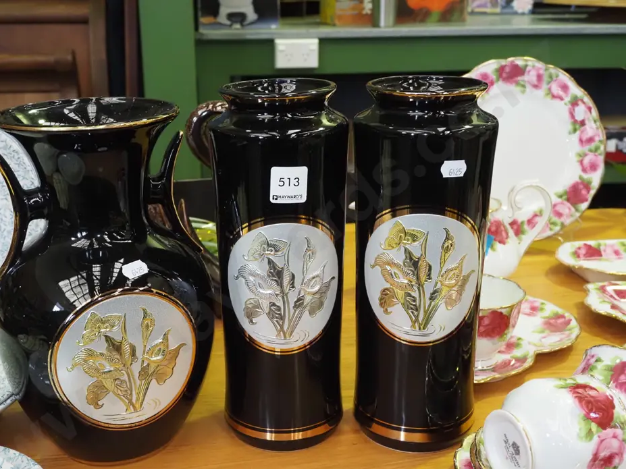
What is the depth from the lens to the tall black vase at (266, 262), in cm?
65.3
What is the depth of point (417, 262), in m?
0.59
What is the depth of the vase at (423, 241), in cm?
64.8
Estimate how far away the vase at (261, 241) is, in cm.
65.3
